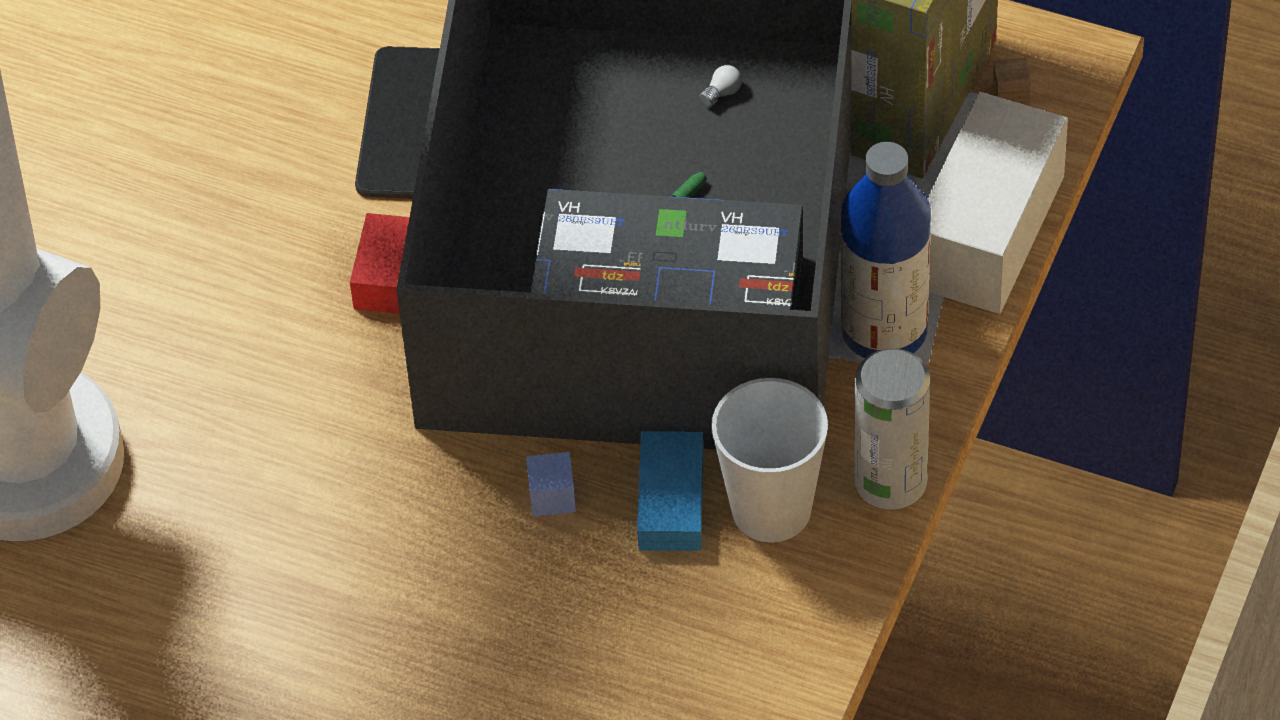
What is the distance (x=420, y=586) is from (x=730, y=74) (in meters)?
0.510

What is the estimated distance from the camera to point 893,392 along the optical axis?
3066 mm

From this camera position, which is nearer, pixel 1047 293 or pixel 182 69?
pixel 182 69

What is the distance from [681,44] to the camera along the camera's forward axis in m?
3.437

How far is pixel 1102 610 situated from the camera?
13.894 feet

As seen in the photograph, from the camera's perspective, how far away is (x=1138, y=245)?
4020 millimetres

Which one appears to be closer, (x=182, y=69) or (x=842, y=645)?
(x=842, y=645)

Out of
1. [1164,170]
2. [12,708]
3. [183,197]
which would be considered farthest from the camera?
[1164,170]

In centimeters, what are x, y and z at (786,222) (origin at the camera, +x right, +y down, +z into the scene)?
(10.9, -10.3, 325.1)

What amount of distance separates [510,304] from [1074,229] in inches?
42.23

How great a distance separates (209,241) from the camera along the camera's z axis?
334.0 centimetres

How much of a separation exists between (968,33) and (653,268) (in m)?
0.320

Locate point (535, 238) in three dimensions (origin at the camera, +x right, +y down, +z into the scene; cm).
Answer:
(-8.0, -9.3, 332.6)

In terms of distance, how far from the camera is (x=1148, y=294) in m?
4.071

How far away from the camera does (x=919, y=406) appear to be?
10.080ft

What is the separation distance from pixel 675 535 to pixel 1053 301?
1079 millimetres

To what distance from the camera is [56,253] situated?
333.8 cm
